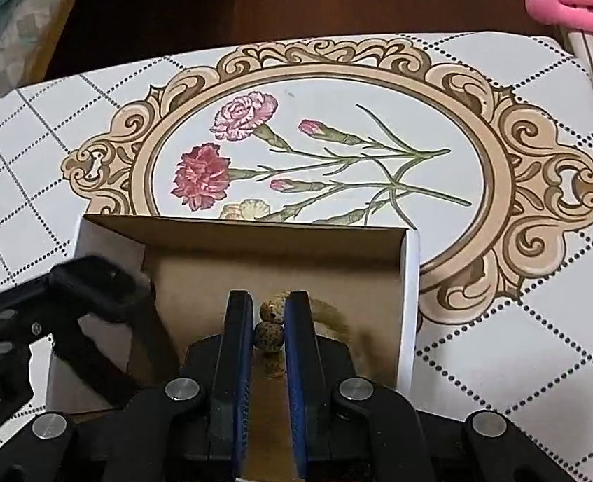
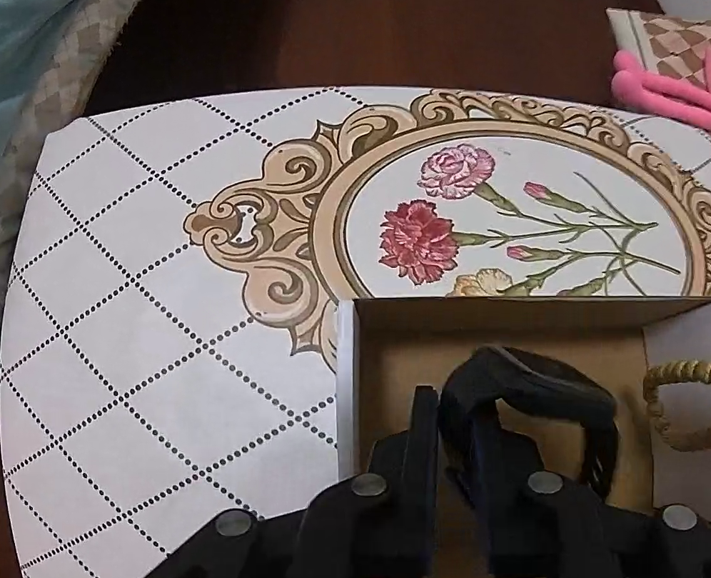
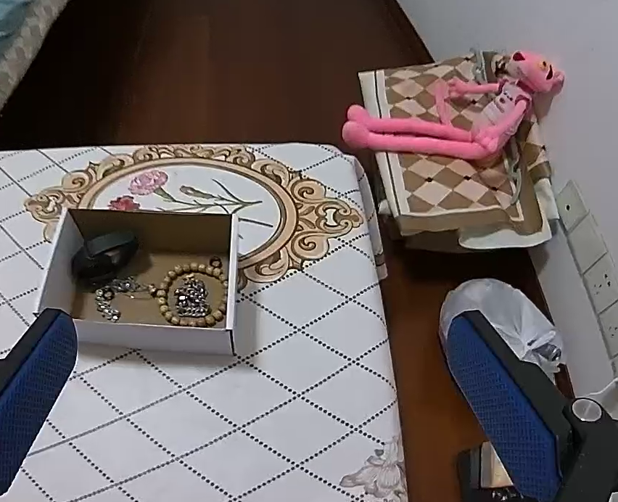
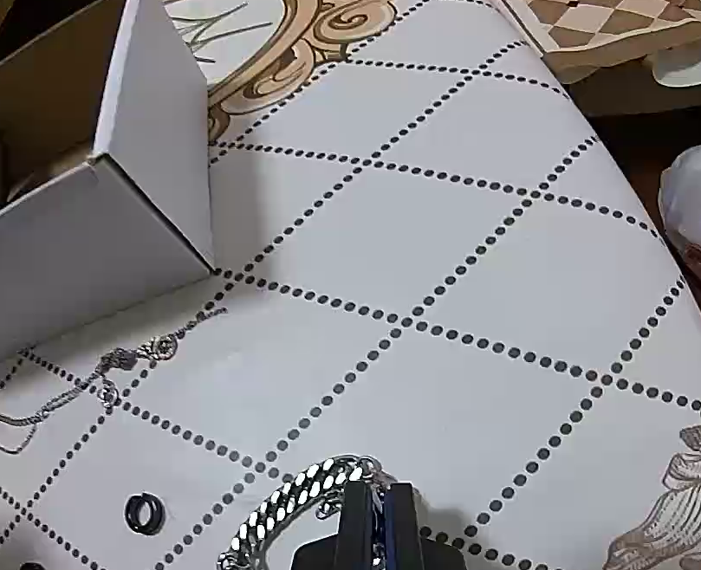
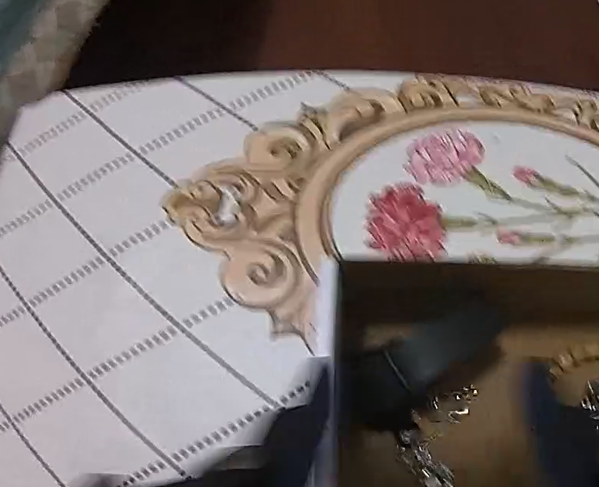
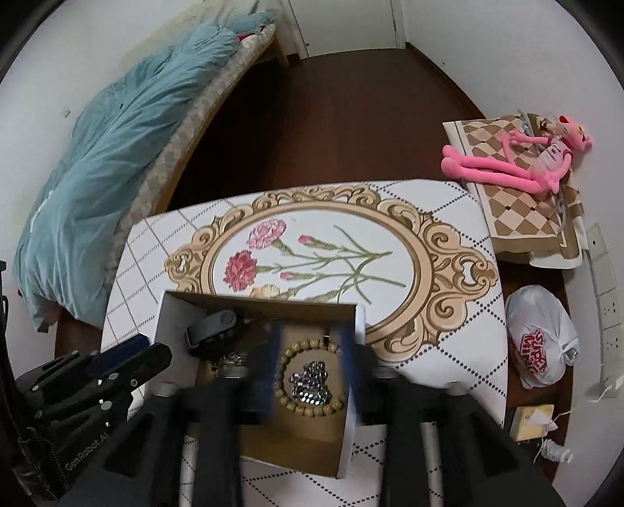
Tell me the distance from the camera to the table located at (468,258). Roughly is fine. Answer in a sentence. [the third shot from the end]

I'd say 7 inches.

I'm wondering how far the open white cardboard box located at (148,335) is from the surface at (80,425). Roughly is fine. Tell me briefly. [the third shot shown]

Just about 5 inches.

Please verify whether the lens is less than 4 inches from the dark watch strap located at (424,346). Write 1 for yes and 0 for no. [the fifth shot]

0

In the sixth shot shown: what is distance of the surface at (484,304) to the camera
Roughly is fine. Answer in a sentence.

The depth is 7 inches.

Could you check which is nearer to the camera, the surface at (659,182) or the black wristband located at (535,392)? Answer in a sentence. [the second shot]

It looks like the black wristband located at (535,392) is nearer.

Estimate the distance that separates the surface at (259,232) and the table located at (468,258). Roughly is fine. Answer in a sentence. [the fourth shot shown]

My estimate is 3 inches.

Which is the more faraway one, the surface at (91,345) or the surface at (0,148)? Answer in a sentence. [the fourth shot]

The surface at (0,148) is further.

